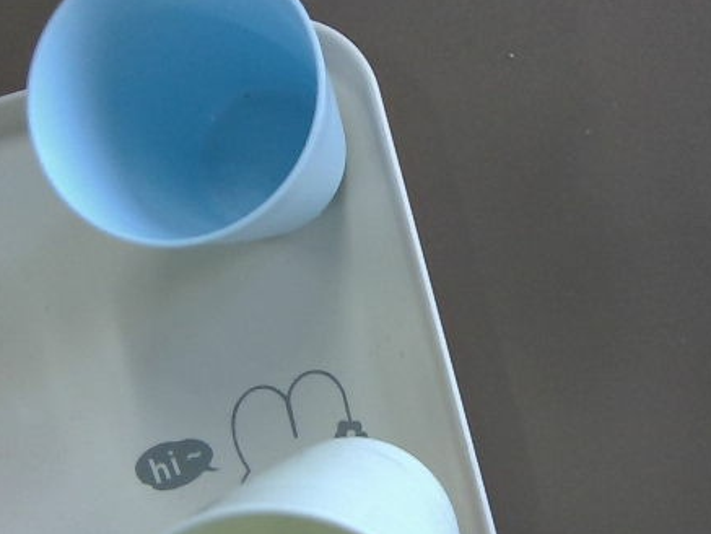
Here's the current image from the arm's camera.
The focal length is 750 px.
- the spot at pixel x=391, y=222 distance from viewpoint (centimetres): 26.0
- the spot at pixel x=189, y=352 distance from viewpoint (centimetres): 27.1
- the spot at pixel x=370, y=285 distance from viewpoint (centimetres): 26.1
